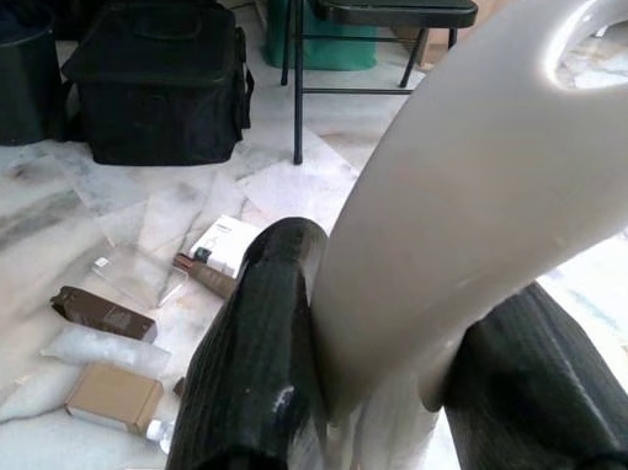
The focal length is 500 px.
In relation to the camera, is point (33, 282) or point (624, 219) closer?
point (624, 219)

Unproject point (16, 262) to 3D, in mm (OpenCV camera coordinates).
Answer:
(-596, 56, 987)

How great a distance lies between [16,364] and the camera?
0.841 meters

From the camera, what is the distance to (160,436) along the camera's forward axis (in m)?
0.780

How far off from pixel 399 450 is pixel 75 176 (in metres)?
1.266

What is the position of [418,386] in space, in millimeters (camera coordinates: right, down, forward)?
(14, 21, 67)

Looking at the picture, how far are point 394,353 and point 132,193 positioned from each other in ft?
3.923

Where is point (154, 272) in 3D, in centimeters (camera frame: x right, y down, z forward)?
(-32.4, 7.6, 100.7)

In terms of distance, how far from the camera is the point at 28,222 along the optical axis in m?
1.068

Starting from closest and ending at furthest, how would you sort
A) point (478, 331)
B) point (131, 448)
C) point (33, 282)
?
point (478, 331) → point (131, 448) → point (33, 282)

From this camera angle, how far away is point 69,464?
0.730 m

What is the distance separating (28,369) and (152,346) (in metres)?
0.204

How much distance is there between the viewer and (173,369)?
2.831 feet

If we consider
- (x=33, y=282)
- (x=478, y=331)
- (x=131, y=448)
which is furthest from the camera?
(x=33, y=282)

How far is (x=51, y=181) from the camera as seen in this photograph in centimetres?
116.9

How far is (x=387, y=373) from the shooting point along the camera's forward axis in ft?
0.210

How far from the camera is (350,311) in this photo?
6.4 cm

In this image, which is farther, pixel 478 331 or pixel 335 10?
pixel 335 10

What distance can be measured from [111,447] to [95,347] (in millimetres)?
180

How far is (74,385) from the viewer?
32.29 inches

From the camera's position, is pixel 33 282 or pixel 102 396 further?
pixel 33 282

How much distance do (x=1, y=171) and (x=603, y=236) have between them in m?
1.363

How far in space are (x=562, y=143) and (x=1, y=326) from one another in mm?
1025
